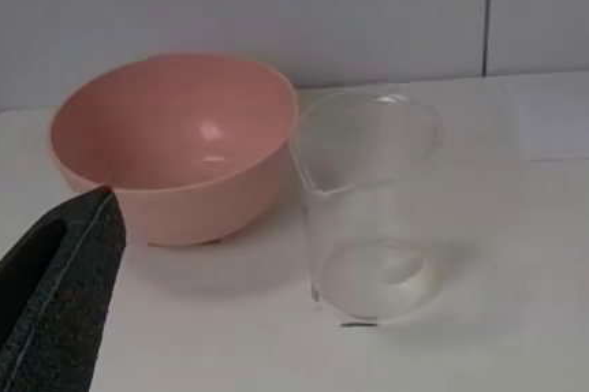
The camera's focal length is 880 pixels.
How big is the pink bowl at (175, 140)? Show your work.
Actual size ~ 14.0 cm
Opposite edges: (52, 149), (290, 149)
Apparent size = 290 - 52 = 238 px
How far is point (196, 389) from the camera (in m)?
0.463
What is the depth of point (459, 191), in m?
0.564
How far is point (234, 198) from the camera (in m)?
0.493
